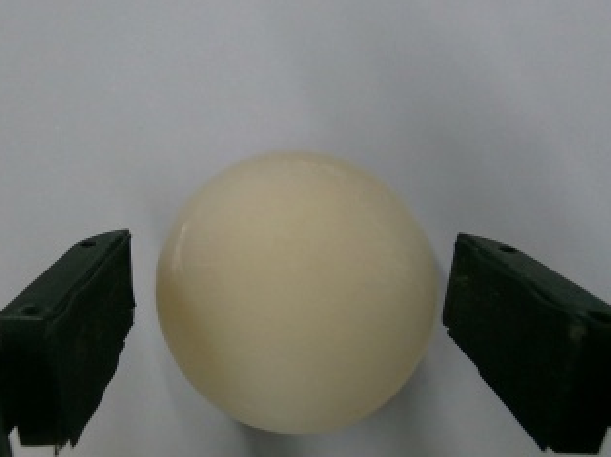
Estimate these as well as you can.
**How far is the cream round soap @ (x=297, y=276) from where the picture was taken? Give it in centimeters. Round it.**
10 centimeters

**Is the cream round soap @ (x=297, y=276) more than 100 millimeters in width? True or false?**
false

